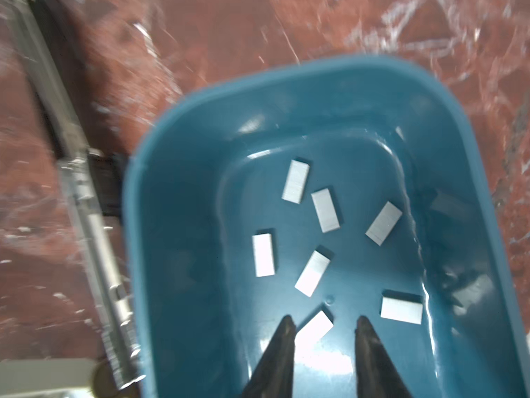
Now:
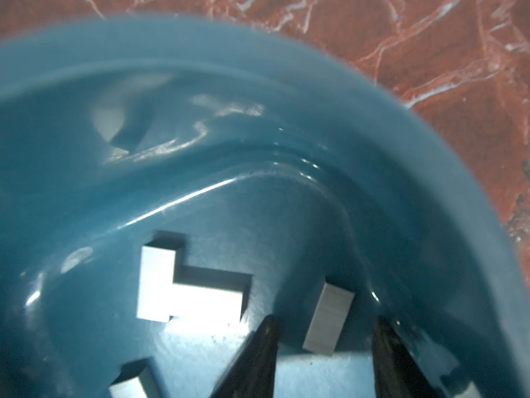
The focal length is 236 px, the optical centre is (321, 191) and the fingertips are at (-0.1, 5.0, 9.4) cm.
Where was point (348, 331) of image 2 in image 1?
[393, 234]
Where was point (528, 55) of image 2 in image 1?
[506, 105]
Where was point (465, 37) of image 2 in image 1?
[471, 90]
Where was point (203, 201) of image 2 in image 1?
[324, 144]
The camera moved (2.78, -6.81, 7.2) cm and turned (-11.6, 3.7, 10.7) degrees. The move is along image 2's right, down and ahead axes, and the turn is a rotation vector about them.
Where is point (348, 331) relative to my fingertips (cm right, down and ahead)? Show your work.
In image 1: (393, 234)
Lens distortion: small
With the camera's turn undone = (393, 234) rotated by (11.6, -3.7, -10.7) degrees = (378, 173)
Shift in y = 173 - 331 = -158 px
Pixels from centre = 173 - 191 = -18 px
Depth = (focal length × move down - pixels from centre × move ahead) / shift = (236 × (-6.81) - (-18) × 7.2) / (-158) = (-1607.16 - (-129.6)) / (-158) = -1477.56 / (-158) = 9.4 cm
Right of the camera ≈ 1.1 cm
Down from the camera ≈ 5.2 cm
Offset = (right, down, depth) - fingertips = (1.1, 5.2, 9.4) - (-0.1, 5.0, 9.4) = (1.2, 0.2, 0.0) cm
Between the fingers? yes
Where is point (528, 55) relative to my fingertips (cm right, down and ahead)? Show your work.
In image 1: (506, 105)
Lens distortion: small
With the camera's turn undone = (506, 105) rotated by (11.6, -3.7, -10.7) degrees = (477, 16)
Shift in x = 477 - 528 = -51 px
Pixels from centre = 477 - 321 = 156 px
Depth = (focal length × move right - pixels from centre × move ahead) / shift = (236 × 2.78 - 156 × 7.2) / (-51) = (656.08 - 1123.2) / (-51) = -467.12 / (-51) = 9.2 cm
Right of the camera ≈ 8.1 cm
Down from the camera ≈ -5.0 cm
Offset = (right, down, depth) - fingertips = (8.1, -5.0, 9.2) - (-0.1, 5.0, 9.4) = (8.2, -10.0, -0.2) cm
Between the fingers? no
